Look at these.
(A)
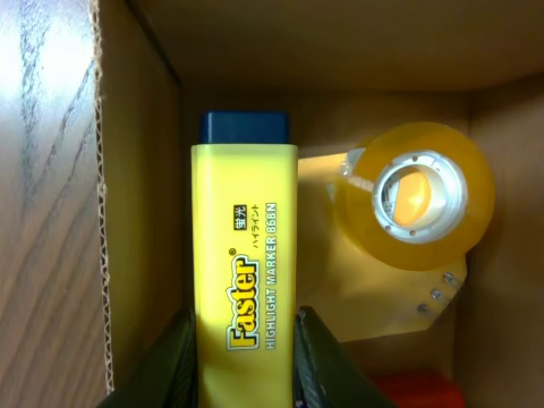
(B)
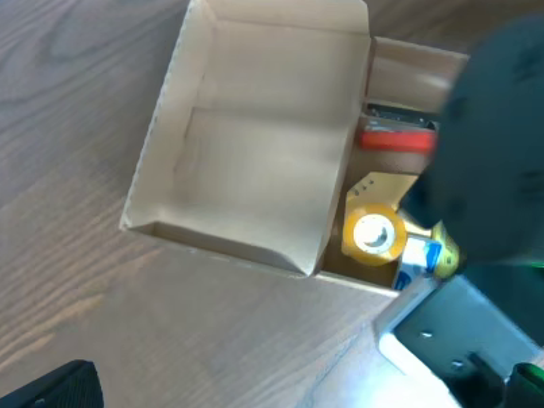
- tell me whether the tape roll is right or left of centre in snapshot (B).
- Right
